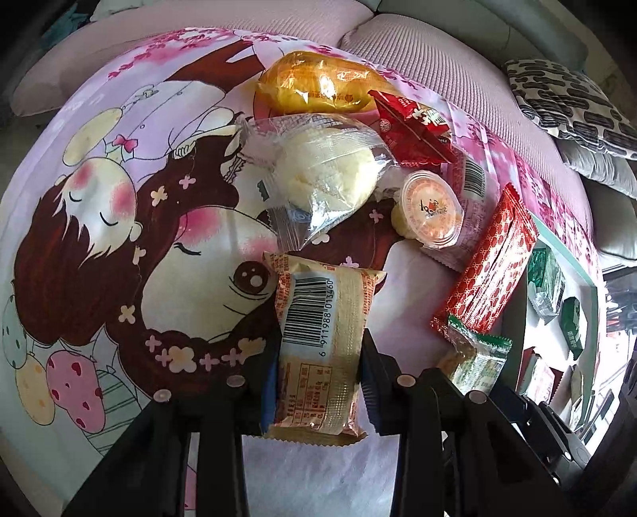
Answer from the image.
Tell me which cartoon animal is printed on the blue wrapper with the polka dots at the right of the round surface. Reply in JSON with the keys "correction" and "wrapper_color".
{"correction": "The dotted wrapper is not blue, and no cartoon animal can be seen on it.", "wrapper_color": "red"}

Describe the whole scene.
A black gripper reaches over a round surface printed with cartoon girls and decorated eggs, where several wrapped snacks are lying. To the right is an open, pale box holding more small packets. Pink and grey cushioned seating and a black-and-white patterned pillow are visible behind.

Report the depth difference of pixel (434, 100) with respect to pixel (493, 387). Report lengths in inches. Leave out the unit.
3.4

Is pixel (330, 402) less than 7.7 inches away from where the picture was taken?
Yes

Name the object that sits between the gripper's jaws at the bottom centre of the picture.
It is a beige and brown packaged snack with a barcode on its wrapper.

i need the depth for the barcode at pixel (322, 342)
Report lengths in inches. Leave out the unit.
3.8

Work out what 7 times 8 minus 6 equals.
It equals 50.

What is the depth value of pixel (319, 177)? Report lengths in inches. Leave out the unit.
4.5

